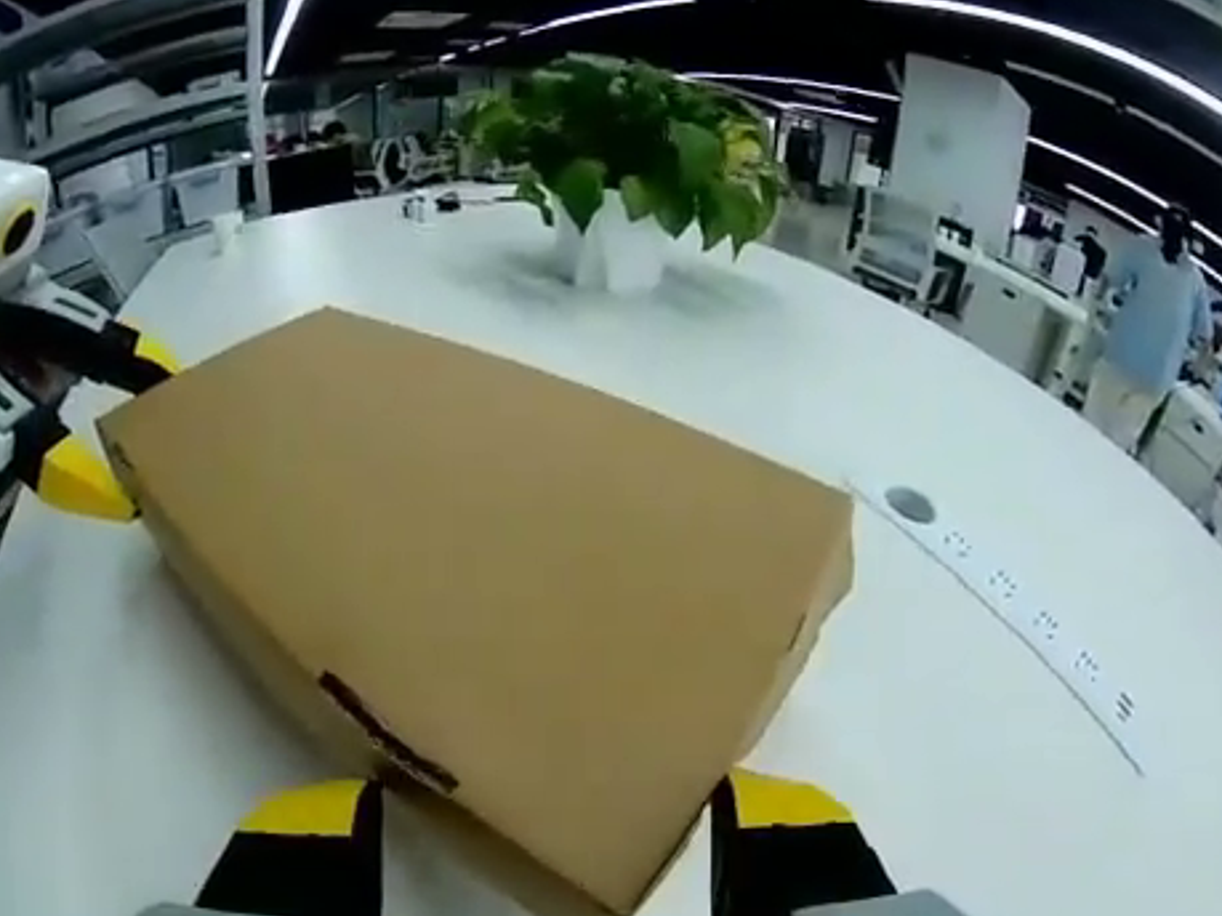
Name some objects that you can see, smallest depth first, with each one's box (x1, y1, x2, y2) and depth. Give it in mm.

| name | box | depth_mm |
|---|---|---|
| green potted plant | [461, 53, 783, 293] | 478 |
| black computer monitor | [269, 144, 354, 213] | 2075 |

